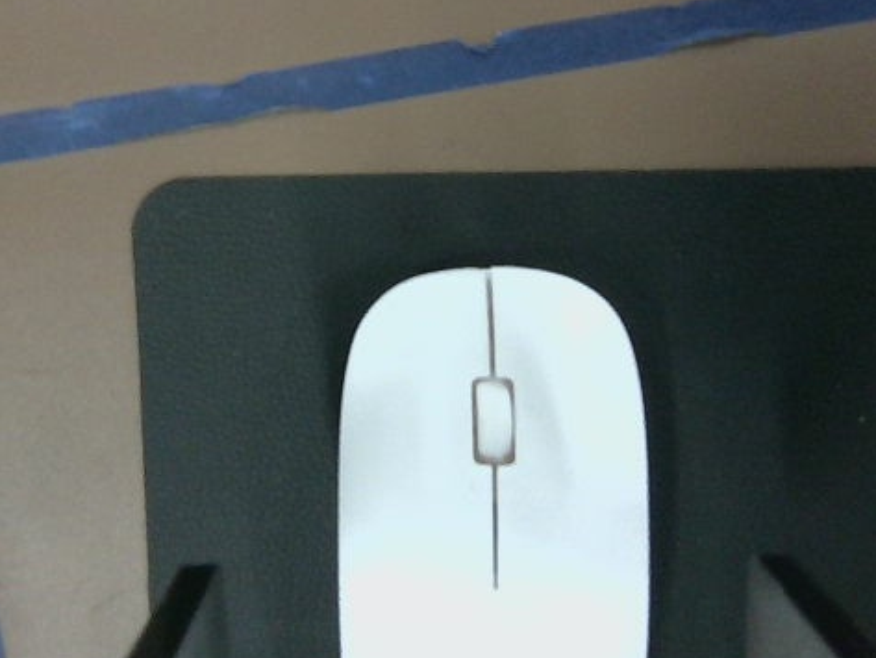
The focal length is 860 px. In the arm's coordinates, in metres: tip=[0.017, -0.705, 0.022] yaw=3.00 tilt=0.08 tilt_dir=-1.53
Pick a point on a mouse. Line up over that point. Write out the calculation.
Mouse: pixel (491, 508)
Spot straight below the gripper: (478, 556)
Offset right in the picture ≈ 0.003 m
Offset up in the picture ≈ 0.009 m
Picture right, in the arm's axes = (cos(yaw), sin(yaw)) = (cos(3.00), sin(3.00)) = (-0.990, 0.141)
Picture up, in the arm's axes = (-sin(yaw), cos(yaw)) = (-0.141, -0.990)
Move = offset right × picture right + offset up × picture up = 0.003 × (-0.990, 0.141) + 0.009 × (-0.141, -0.990) = (-0.004, -0.008) m
New position = tip + move = (0.017, -0.705) + (-0.004, -0.008) = (0.013, -0.713) m
Length of the move = √((-0.004)² + (-0.008)²) = 0.009 m
Lined up already (within 0.02 m)? 0.009 < 0.02, so yes
